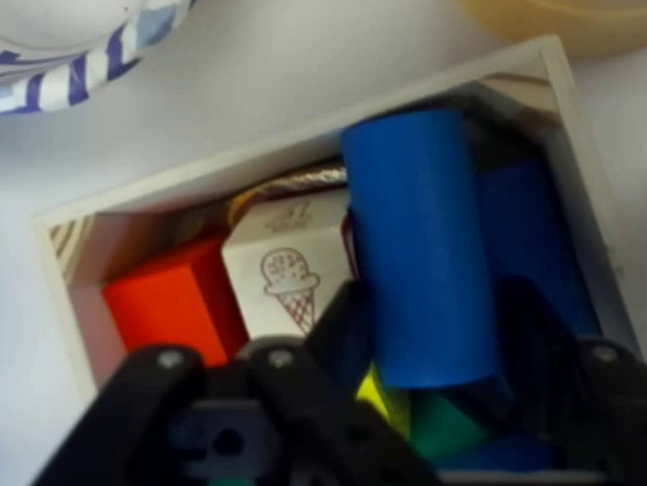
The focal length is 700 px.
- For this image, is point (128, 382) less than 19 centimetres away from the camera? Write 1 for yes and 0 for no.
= 1
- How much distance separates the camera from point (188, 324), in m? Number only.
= 0.182
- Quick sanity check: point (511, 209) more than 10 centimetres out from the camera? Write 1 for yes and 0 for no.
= 1
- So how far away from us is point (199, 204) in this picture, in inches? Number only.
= 8.4
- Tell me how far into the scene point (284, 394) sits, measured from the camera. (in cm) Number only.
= 11.0
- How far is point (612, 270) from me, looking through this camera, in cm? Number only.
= 15.4
